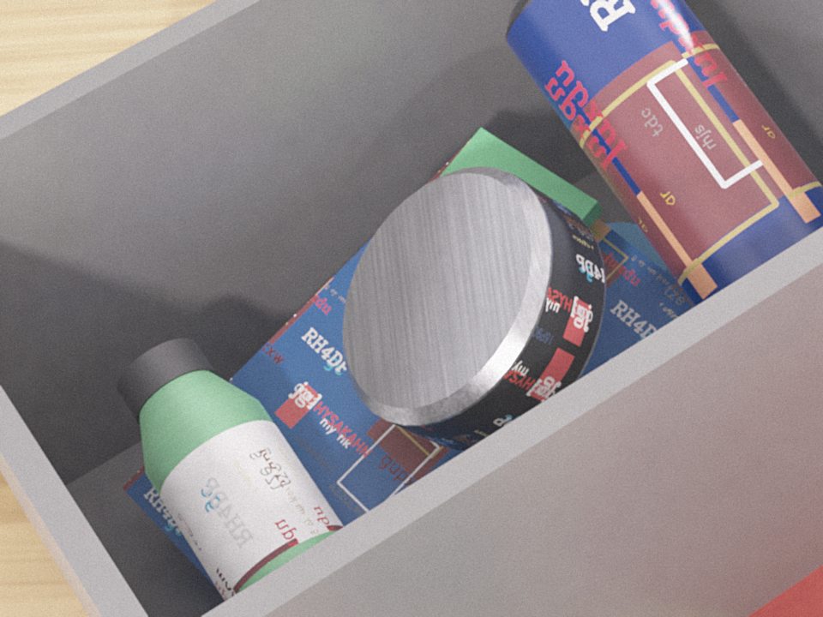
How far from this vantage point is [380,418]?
61.4cm

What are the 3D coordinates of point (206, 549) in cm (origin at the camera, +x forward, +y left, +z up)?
(56.8, 6.3, -7.4)

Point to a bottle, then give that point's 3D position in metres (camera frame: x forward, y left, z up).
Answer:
(222, 468), at (0.568, 0.058, -0.049)

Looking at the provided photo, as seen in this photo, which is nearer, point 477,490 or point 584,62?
point 477,490

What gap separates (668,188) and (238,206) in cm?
15.9

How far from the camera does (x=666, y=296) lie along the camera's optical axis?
605 millimetres

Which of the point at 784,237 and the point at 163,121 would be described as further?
the point at 163,121

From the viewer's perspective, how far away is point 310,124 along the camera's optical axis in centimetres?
63.4

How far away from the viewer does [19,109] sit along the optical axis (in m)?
0.569

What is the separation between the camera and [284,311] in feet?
2.267

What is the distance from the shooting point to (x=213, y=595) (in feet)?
2.126

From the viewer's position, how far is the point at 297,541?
0.557 meters

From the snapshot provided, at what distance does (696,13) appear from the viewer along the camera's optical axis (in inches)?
26.22

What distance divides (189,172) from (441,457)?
12.6 centimetres

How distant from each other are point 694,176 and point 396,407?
0.372 ft

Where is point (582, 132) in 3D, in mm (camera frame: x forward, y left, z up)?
(579, -54, 55)

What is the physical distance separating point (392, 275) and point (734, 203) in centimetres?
10.8

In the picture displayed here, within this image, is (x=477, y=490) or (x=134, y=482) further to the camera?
(x=134, y=482)
